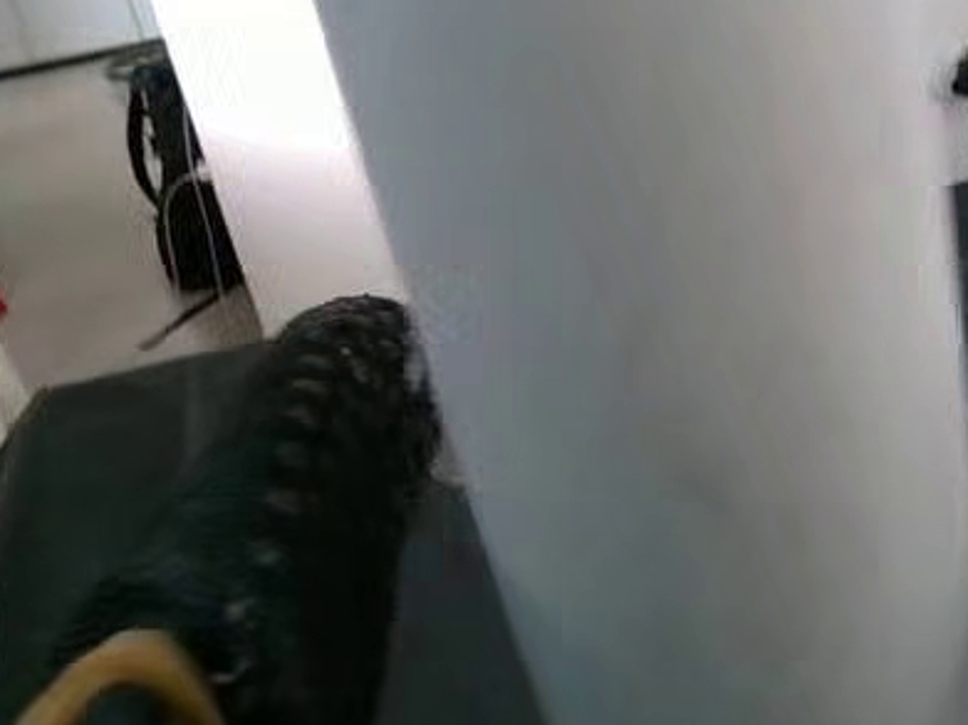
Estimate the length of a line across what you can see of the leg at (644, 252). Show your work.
Actual size ≈ 3.4 cm
Edge pixels: (405, 286), (950, 210)
Apparent size = √((950 − 405)² + (286 − 210)²) = 550 px
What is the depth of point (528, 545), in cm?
6.6
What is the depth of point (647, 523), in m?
0.060
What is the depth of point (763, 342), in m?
0.056
